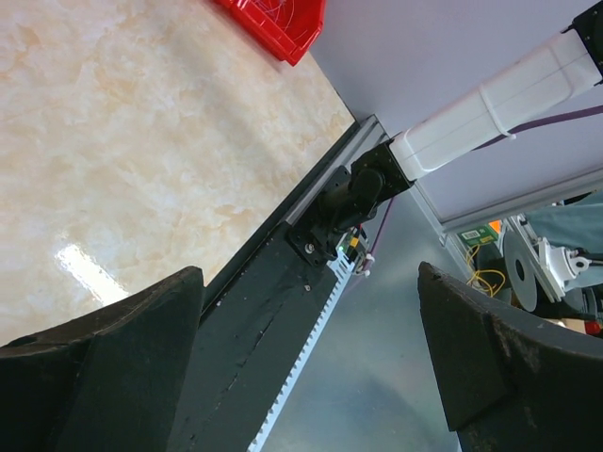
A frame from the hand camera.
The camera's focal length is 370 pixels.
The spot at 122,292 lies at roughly 31.6 centimetres from the camera.
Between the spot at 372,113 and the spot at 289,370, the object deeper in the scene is the spot at 372,113.
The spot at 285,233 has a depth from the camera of 47.3 centimetres.
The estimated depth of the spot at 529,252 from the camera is 114.9 centimetres.
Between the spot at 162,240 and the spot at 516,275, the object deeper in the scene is the spot at 516,275.
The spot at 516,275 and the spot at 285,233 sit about 65.9 centimetres from each other.
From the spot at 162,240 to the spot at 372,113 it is 54.0 centimetres.
